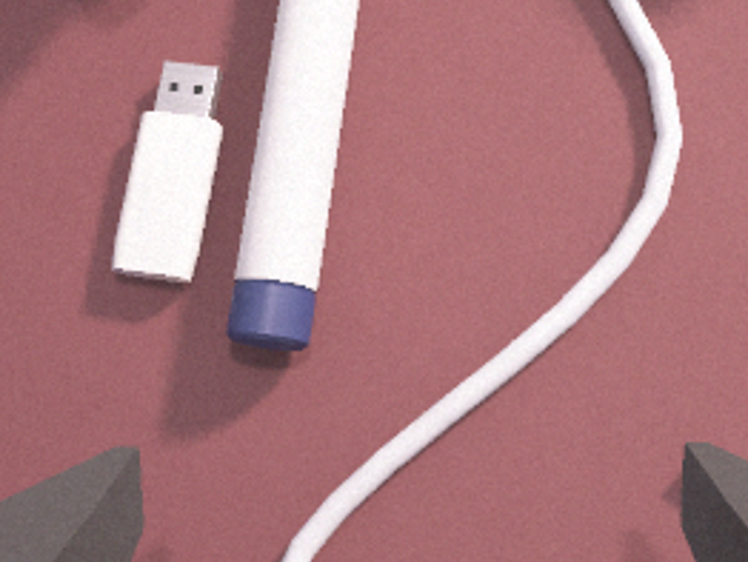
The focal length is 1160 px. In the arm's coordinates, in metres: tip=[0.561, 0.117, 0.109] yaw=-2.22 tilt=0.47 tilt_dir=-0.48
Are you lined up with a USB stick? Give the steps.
USB stick: at (172, 178)
Going straight down, the gripper lands at: (434, 490)
Gap right in the picture ≈ -0.053 m
Gap up in the picture ≈ 0.064 m
Picture right, in the arm's axes = (cos(yaw), sin(yaw)) = (cos(-2.22), sin(-2.22)) = (-0.605, -0.797)
Picture up, in the arm's axes = (-sin(yaw), cos(yaw)) = (0.797, -0.605)
Move = gap right × picture right + gap up × picture up = -0.053 × (-0.605, -0.797) + 0.064 × (0.797, -0.605) = (0.083, 0.004) m
Target = tip + move = (0.561, 0.117) + (0.083, 0.004) = (0.644, 0.121) m
Distance to move = √(0.083² + 0.004²) = 0.083 m
Lined up (within 0.02 m)? 0.083 ≥ 0.02, so no
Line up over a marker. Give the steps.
Marker: at (301, 112)
Going straight down, the gripper lands at: (434, 490)
Gap right in the picture ≈ -0.025 m
Gap up in the picture ≈ 0.074 m
Picture right, in the arm's axes = (cos(yaw), sin(yaw)) = (cos(-2.22), sin(-2.22)) = (-0.605, -0.797)
Picture up, in the arm's axes = (-sin(yaw), cos(yaw)) = (0.797, -0.605)
Move = gap right × picture right + gap up × picture up = -0.025 × (-0.605, -0.797) + 0.074 × (0.797, -0.605) = (0.074, -0.025) m
Target = tip + move = (0.561, 0.117) + (0.074, -0.025) = (0.635, 0.092) m
Distance to move = √(0.074² + (-0.025)²) = 0.078 m
Lined up before the move (within 0.02 m)? 0.078 ≥ 0.02, so no
